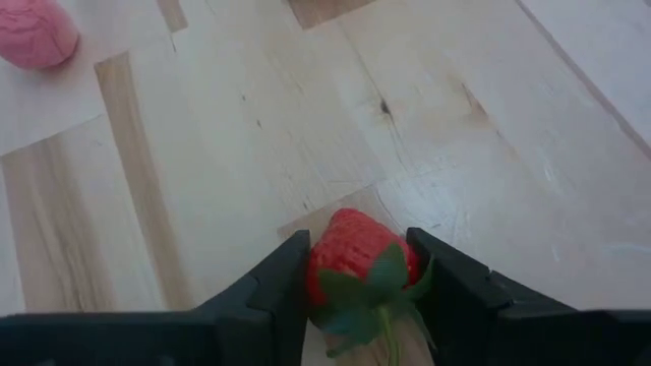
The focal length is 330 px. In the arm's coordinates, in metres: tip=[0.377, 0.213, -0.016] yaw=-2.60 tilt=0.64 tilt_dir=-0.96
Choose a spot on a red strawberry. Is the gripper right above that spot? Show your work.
Red strawberry: at (356, 238)
Where the gripper would land: (359, 241)
Gap right in the picture ≈ -0.002 m
Gap up in the picture ≈ -0.001 m
Picture right, in the arm's axes = (cos(yaw), sin(yaw)) = (cos(-2.60), sin(-2.60)) = (-0.857, -0.516)
Picture up, in the arm's axes = (-sin(yaw), cos(yaw)) = (0.516, -0.857)
Move = gap right × picture right + gap up × picture up = -0.002 × (-0.857, -0.516) + (-0.001) × (0.516, -0.857) = (0.001, 0.002) m
Target = tip + move = (0.377, 0.213) + (0.001, 0.002) = (0.378, 0.215) m
Length of the move = √(0.001² + 0.002²) = 0.002 m
Lined up (within 0.02 m)? 0.002 < 0.02, so yes
